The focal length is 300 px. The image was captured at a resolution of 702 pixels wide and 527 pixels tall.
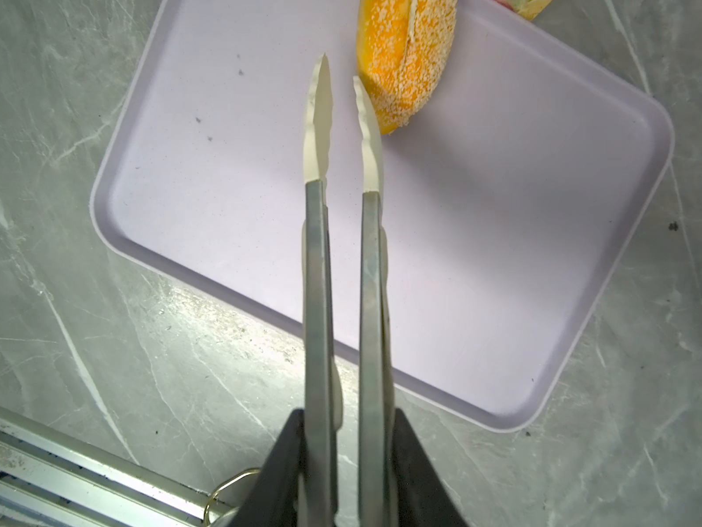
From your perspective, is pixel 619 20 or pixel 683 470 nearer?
pixel 619 20

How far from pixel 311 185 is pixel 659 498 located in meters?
0.41

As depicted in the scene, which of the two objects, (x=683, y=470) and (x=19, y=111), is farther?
(x=683, y=470)

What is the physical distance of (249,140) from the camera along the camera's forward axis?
220 millimetres

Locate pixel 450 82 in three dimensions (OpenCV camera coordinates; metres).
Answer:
(0.076, -0.129, 0.223)

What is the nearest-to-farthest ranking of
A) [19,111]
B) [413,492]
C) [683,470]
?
[413,492] → [19,111] → [683,470]

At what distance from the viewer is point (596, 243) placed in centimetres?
24.6

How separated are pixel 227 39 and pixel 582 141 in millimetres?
281

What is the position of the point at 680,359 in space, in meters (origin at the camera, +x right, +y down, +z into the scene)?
(0.287, 0.079, 0.266)

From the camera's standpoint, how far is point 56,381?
0.24m

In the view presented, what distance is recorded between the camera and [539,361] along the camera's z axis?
256 mm

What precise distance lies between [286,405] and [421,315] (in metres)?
0.13

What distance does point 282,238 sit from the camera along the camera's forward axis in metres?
0.23

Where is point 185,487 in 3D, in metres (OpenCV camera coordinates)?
(-0.141, 0.178, 0.256)

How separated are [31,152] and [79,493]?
10.16 inches

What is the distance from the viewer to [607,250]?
245mm

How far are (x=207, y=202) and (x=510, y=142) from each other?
237 mm

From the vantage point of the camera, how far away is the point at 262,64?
214mm

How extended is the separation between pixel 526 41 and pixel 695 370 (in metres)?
0.30

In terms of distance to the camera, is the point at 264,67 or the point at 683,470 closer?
the point at 264,67

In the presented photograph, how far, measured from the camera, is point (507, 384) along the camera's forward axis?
0.842 feet

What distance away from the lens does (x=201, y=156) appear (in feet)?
0.72

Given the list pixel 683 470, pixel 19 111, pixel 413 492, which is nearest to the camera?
pixel 413 492
